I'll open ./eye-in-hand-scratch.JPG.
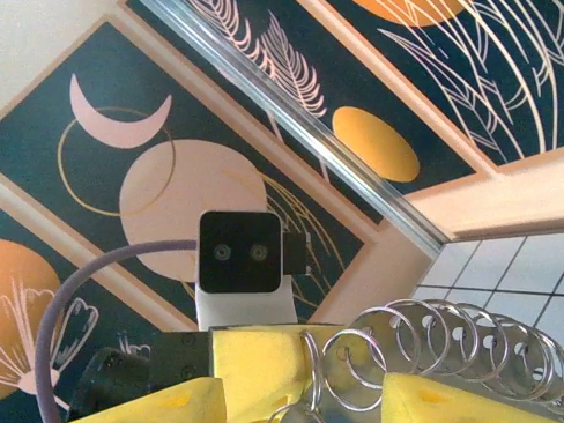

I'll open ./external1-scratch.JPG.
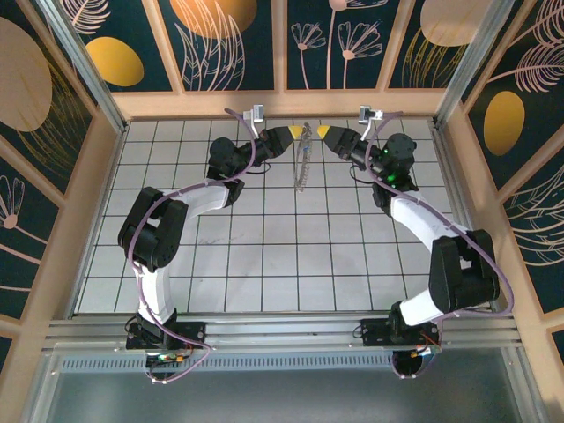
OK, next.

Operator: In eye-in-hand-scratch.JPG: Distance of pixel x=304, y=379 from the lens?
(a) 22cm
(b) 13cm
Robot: b
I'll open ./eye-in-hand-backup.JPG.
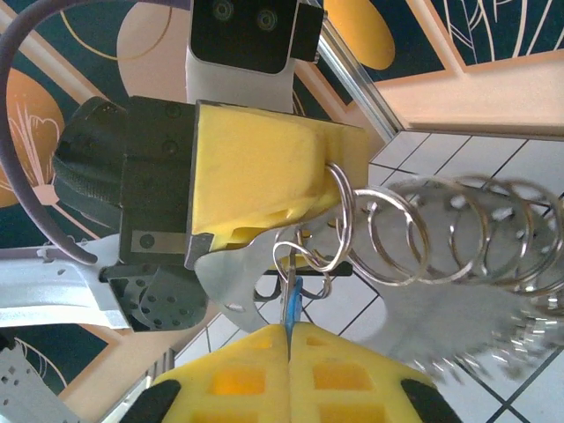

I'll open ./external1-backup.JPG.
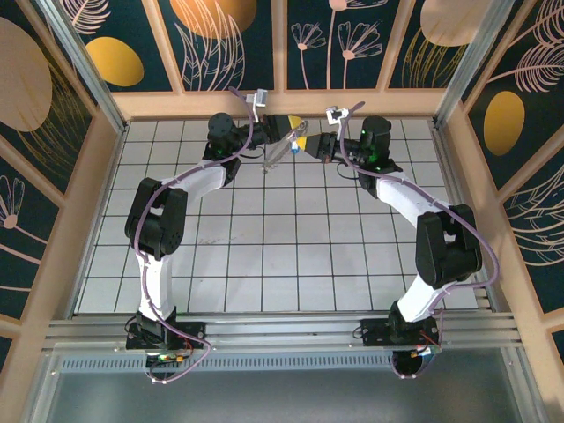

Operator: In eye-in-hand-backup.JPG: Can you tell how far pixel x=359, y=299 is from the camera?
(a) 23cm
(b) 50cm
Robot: b
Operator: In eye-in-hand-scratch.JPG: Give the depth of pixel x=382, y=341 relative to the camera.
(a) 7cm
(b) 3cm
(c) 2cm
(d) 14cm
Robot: d
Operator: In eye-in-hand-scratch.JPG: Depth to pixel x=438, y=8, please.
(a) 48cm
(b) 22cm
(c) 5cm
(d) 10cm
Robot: a
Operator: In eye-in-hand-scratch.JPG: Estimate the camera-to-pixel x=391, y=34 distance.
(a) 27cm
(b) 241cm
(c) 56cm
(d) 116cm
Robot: c
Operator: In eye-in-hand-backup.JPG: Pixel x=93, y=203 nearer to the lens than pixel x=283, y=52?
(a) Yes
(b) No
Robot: b
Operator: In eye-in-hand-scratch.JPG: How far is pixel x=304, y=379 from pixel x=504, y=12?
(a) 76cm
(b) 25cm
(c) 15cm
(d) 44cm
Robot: d
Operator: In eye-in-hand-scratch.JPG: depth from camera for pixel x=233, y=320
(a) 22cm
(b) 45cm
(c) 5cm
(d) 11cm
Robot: a
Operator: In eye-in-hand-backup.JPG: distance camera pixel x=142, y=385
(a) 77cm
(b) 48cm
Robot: a
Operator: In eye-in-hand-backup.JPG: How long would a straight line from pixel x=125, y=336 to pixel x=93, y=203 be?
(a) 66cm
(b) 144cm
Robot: a
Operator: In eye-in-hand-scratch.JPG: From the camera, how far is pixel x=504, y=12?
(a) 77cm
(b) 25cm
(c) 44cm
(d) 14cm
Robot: c
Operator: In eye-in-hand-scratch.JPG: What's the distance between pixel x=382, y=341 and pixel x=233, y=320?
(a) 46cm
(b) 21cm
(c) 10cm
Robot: c
